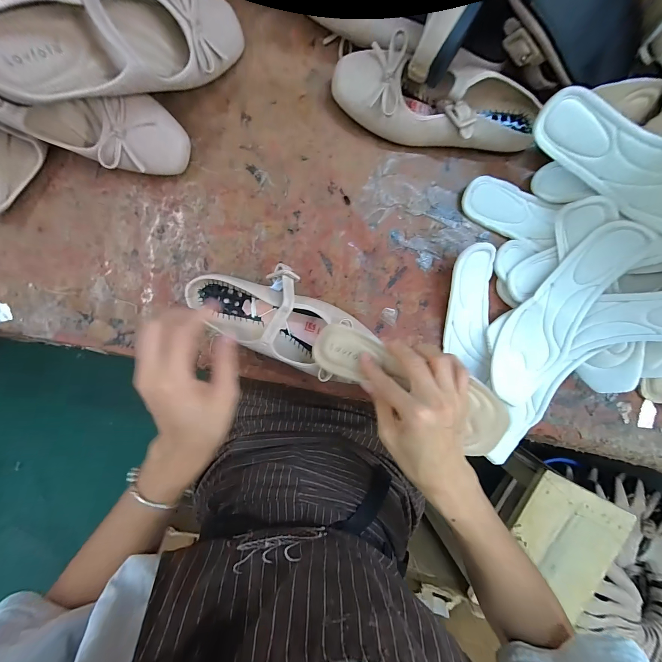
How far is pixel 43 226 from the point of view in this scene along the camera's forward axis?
36.2cm

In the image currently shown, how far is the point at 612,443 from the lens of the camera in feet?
1.34

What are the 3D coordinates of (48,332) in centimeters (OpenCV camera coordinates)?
(-34.5, 0.2, 36.6)

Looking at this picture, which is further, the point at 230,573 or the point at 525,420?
the point at 525,420

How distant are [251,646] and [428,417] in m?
0.18

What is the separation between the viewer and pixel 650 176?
29.6 cm

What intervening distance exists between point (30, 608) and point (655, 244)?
0.64m

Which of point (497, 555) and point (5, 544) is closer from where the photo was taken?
point (497, 555)

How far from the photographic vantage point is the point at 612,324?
33.7 cm

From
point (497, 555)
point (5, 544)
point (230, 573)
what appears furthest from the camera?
point (5, 544)

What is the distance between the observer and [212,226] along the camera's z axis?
366 mm

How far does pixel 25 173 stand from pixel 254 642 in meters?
0.51

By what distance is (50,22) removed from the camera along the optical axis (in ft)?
0.83

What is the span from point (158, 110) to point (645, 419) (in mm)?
715

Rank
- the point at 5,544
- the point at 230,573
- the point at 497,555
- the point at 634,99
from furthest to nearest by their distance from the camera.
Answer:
the point at 5,544 → the point at 634,99 → the point at 497,555 → the point at 230,573

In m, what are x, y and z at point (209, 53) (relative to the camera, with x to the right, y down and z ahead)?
(-0.126, -0.287, 0.310)

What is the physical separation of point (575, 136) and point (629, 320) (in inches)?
8.13

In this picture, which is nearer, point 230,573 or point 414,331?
point 230,573

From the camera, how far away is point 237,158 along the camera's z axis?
1.183 feet

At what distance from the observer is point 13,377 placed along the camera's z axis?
1191 mm

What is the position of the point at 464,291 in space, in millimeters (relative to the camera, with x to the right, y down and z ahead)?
(163, -48, 365)

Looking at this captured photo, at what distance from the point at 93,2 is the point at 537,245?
49.1 cm

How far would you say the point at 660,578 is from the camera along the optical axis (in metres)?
0.85
